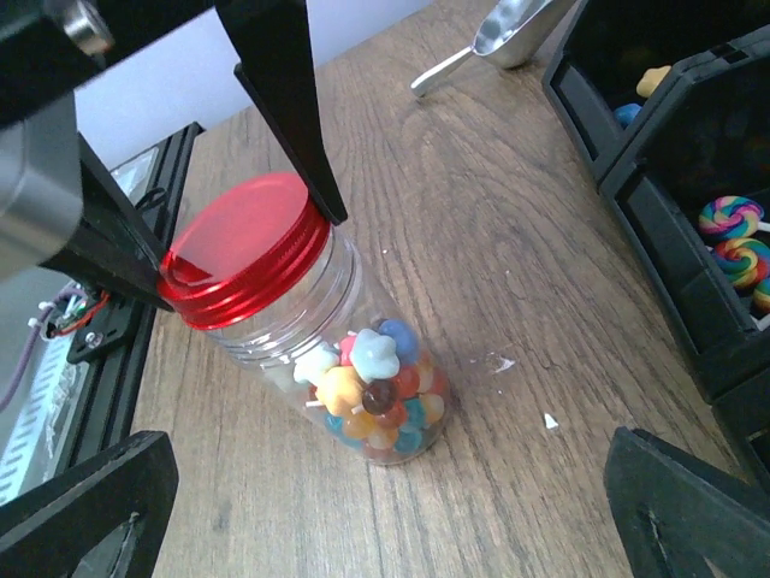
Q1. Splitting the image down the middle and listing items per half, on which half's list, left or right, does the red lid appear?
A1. left

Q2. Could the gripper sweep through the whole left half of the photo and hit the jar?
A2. yes

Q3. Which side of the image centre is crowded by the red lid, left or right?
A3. left

